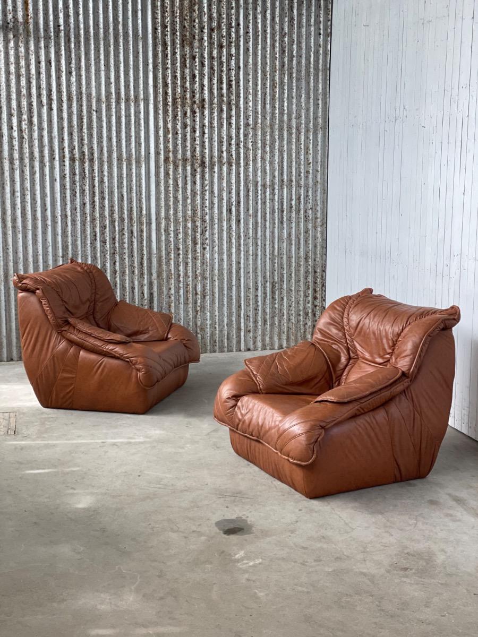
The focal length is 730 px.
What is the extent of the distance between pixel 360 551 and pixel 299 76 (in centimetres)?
472

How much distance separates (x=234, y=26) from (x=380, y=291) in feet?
8.80

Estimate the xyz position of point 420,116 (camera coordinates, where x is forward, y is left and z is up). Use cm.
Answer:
(498, -124, 138)

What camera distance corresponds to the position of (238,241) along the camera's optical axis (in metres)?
6.68

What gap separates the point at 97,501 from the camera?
3.56 metres

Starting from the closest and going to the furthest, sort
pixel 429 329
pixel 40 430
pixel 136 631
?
pixel 136 631 → pixel 429 329 → pixel 40 430

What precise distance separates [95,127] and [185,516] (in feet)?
13.1

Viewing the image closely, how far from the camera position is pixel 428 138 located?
490cm

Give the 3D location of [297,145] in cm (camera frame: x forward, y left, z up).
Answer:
(668, -53, 159)

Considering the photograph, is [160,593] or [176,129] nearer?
[160,593]

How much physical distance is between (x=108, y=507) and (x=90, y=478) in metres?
0.40

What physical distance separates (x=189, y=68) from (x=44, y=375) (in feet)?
10.0

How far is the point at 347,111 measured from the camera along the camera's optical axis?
6242mm

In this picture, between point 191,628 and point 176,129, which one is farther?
point 176,129

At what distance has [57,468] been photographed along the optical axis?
13.0 feet

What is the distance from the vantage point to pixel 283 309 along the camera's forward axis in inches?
270

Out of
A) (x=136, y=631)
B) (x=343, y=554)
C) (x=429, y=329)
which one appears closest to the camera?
(x=136, y=631)

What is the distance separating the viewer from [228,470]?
398 cm

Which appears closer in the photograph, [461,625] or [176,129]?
[461,625]

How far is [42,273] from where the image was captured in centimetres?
520

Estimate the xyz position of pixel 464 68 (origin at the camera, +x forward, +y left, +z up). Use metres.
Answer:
(4.47, -1.39, 1.53)

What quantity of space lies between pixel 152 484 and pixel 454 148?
9.14 ft

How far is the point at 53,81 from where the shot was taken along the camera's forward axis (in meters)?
6.15
